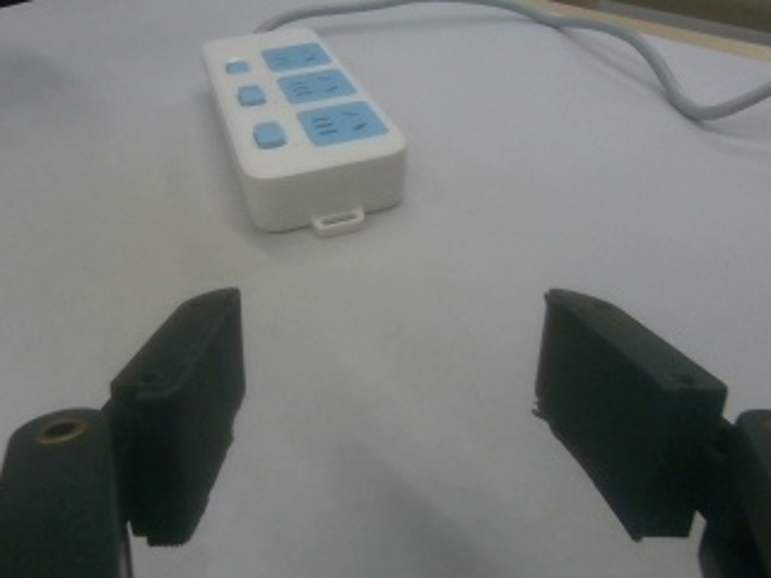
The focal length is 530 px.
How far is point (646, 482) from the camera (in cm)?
7.0
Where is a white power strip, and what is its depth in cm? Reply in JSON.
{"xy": [316, 143], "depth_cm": 22.2}
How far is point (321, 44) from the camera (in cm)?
30.5
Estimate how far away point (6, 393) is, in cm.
17.1
